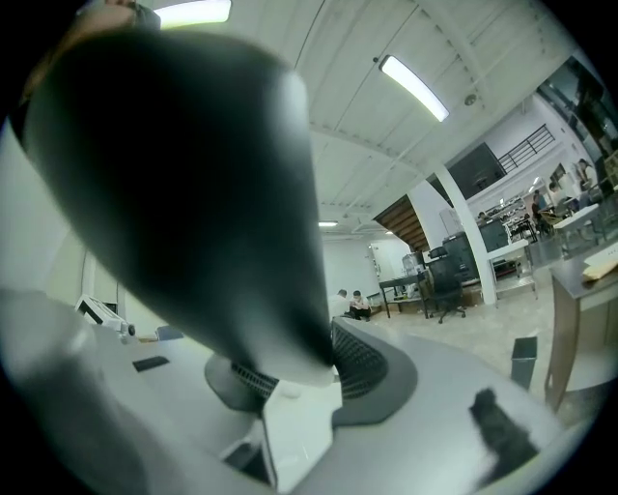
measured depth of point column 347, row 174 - 264.7 cm.
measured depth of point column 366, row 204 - 391.7 cm.
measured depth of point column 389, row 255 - 561.6 cm.
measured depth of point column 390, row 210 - 402.4 cm.
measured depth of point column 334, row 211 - 355.2 cm.
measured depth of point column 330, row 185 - 287.7 cm.
